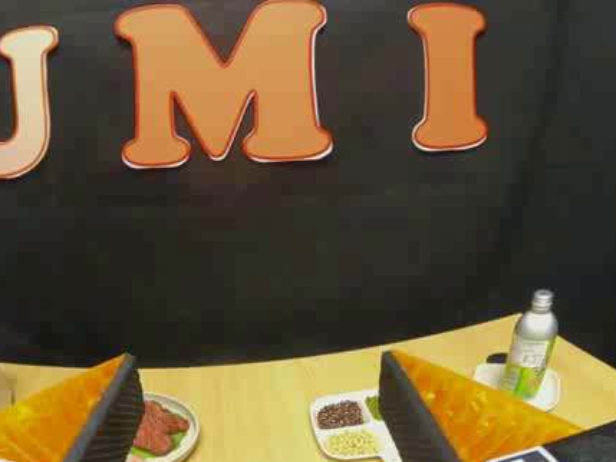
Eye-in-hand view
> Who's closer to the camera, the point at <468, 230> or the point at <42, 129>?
The point at <42, 129>
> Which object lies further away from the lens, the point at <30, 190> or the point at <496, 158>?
The point at <496, 158>
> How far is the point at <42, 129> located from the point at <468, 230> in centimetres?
80.7 centimetres
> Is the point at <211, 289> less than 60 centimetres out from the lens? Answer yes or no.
No
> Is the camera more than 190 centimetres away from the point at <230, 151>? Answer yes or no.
No
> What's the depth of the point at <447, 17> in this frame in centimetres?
74.2 centimetres
